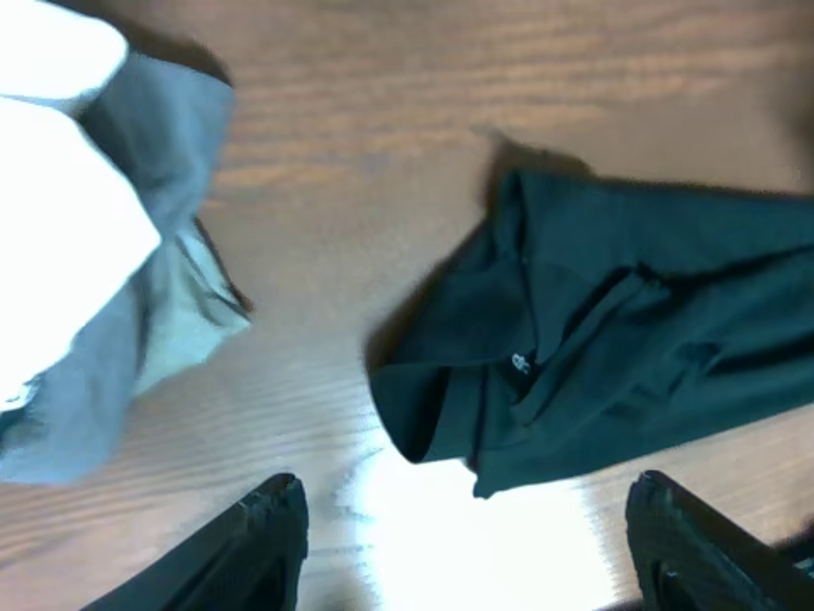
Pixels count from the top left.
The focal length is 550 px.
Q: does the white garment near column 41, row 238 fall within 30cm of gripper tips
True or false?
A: true
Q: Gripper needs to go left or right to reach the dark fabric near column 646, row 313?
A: right
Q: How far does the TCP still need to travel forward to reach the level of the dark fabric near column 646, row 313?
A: 26.7cm
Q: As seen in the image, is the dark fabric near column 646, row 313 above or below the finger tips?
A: above
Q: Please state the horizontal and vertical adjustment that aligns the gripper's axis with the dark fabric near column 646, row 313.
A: right by 12.2cm, down by 9.8cm
